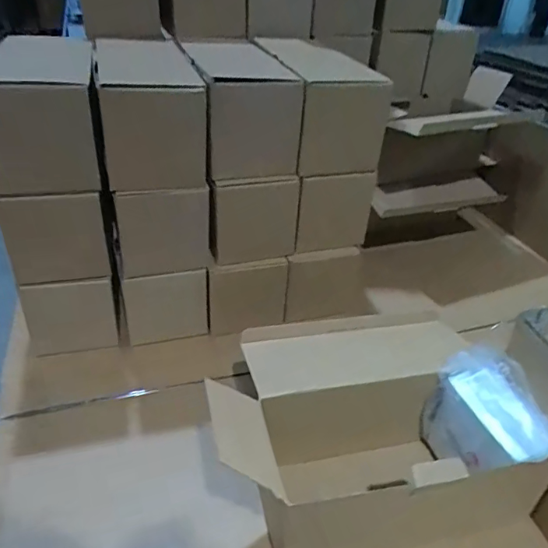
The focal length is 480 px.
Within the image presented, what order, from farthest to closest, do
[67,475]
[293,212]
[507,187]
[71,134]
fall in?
[507,187] → [293,212] → [71,134] → [67,475]

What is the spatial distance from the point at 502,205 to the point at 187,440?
64.3cm

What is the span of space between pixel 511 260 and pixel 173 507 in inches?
26.27

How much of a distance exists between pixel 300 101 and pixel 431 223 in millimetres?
425

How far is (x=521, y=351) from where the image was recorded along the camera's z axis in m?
0.387

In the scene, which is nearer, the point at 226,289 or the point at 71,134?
the point at 71,134

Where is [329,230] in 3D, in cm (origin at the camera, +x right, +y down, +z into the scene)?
(6.6, -5.2, 56.9)

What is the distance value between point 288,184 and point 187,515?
1.070 feet

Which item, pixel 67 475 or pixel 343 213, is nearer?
pixel 67 475

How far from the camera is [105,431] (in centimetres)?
48.2

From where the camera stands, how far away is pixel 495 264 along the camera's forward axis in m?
0.808

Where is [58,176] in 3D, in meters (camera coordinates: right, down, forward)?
(-0.238, -0.108, 0.529)

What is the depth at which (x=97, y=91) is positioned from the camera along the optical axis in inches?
15.08

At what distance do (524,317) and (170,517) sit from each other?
0.334m

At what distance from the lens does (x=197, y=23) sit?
56.1cm

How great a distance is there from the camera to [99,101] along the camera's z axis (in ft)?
1.318

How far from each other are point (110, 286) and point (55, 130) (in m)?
0.159

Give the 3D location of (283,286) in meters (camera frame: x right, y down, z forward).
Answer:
(0.011, 0.015, 0.559)

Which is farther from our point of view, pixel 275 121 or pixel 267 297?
pixel 267 297

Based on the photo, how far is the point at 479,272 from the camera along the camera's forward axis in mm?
810

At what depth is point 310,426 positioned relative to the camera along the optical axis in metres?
0.422

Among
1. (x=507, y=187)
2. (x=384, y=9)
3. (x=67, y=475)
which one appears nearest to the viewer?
(x=67, y=475)

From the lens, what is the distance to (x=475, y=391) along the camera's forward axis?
393 millimetres
